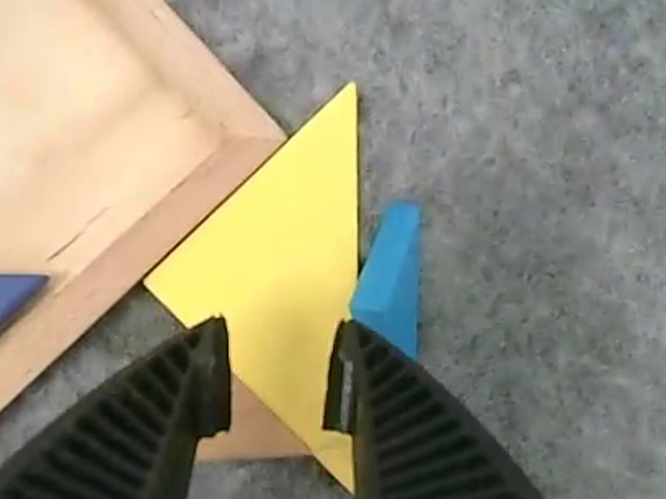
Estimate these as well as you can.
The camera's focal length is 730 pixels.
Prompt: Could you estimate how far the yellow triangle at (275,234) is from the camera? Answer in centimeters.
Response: Depth: 17 cm.

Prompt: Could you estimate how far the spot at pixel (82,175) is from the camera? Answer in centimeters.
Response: Roughly 16 cm.

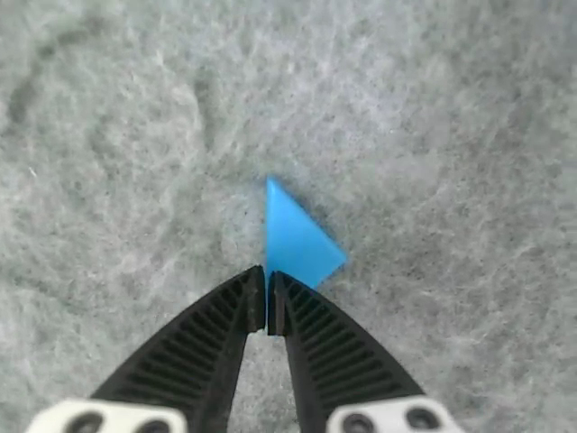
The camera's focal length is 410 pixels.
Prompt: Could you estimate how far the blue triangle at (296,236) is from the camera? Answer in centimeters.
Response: Depth: 12 cm.

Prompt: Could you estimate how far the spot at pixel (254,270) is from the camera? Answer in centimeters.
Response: Roughly 12 cm.

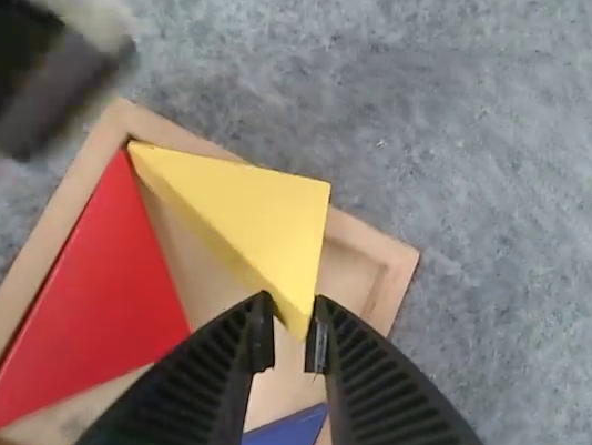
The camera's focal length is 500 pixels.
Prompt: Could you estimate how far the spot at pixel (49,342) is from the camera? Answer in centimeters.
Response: Depth: 16 cm.

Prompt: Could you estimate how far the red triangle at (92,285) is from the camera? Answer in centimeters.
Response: Roughly 16 cm.

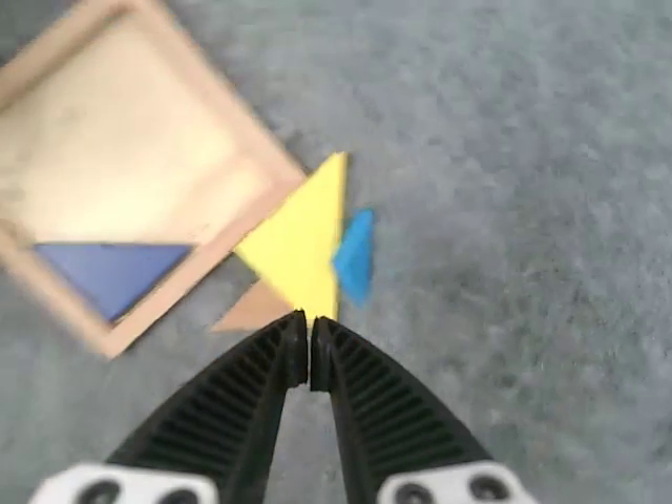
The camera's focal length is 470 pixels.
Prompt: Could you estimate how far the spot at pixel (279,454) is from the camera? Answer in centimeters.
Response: Depth: 24 cm.

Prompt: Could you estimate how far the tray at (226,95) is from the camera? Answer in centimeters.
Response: Roughly 22 cm.

